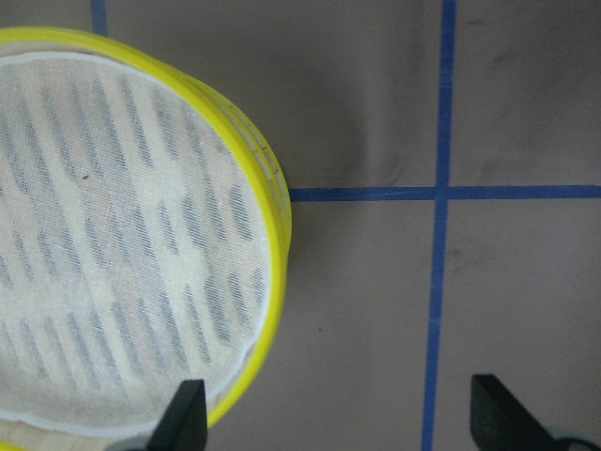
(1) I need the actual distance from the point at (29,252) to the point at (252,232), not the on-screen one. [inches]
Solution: That's roughly 5.0 in.
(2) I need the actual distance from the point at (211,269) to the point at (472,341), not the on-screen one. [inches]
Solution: That's roughly 9.0 in.
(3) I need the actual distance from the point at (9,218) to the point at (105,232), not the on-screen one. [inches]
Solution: That's roughly 2.1 in.
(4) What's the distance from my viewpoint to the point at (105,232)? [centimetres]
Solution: About 24.3 cm from the camera.
